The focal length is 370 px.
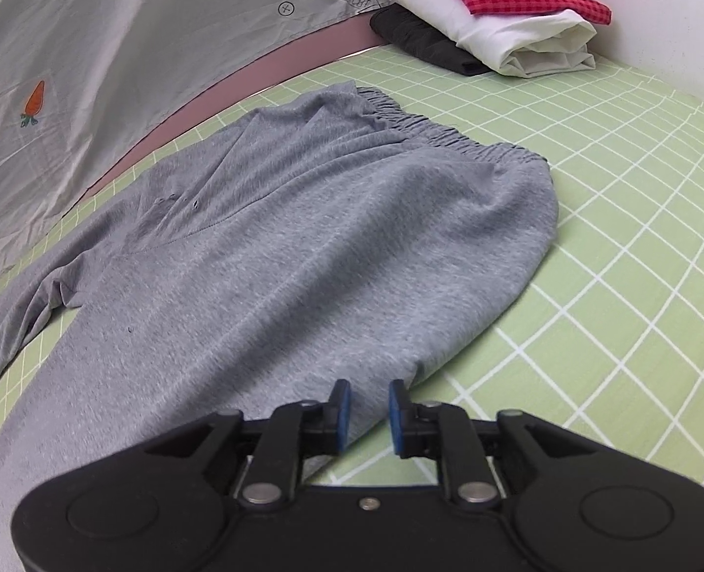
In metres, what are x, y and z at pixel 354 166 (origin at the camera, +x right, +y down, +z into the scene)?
(0.002, -0.098, 0.290)

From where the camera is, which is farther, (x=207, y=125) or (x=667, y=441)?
(x=207, y=125)

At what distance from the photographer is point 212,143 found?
1.308ft

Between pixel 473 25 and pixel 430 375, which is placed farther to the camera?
pixel 473 25

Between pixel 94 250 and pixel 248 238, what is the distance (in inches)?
8.95

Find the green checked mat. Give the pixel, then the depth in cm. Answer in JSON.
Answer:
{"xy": [635, 249], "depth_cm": 19.7}

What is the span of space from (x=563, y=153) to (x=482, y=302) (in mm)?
198

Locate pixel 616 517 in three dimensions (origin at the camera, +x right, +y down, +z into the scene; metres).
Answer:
(0.041, 0.037, 0.038)

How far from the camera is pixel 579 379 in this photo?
0.16 meters

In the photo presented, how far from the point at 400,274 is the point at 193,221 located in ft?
0.69

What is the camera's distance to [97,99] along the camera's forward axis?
0.41 metres

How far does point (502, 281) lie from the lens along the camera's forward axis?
0.19 m

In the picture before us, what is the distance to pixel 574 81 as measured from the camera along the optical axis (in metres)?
0.37

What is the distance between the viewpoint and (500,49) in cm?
34.7

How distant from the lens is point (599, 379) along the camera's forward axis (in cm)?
15.6

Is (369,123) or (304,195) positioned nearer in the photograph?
(304,195)

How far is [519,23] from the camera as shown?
33.1 cm

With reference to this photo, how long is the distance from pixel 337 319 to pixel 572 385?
0.421 feet
